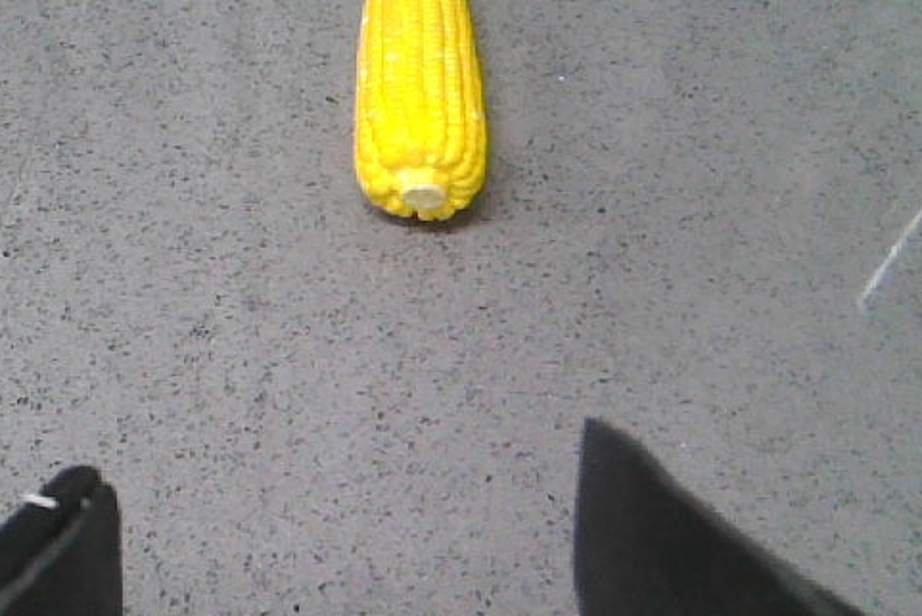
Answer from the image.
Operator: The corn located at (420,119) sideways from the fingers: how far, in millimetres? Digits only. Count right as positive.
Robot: 27
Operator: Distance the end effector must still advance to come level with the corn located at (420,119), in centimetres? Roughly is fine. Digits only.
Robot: 25
